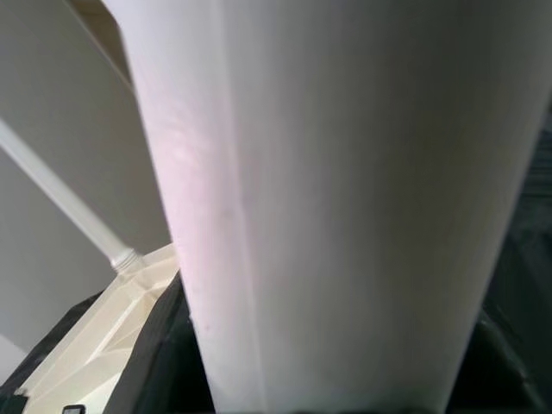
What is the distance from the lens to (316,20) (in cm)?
3.8

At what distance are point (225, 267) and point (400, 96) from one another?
0.035 metres

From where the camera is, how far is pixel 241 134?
0.044 metres

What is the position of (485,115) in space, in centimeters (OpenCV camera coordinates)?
(2.5, -1.1, 4.2)

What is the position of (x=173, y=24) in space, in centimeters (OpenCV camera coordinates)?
(-1.3, -2.2, 4.3)

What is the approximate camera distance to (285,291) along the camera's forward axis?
5.3 centimetres

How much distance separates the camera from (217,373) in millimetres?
60

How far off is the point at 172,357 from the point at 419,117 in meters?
0.054

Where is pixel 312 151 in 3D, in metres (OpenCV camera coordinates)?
(0.004, -0.006, 0.043)

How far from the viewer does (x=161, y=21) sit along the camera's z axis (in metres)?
0.043

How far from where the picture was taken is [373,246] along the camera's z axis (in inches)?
1.86

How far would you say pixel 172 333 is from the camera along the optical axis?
62 mm

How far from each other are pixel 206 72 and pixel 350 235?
0.028 metres

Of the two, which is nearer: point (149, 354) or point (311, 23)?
point (311, 23)

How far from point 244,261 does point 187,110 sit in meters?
0.023

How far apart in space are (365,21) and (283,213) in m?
0.025

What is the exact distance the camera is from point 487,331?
0.206ft

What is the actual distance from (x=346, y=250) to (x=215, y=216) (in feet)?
0.064

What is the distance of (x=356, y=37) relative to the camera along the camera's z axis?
0.124 ft
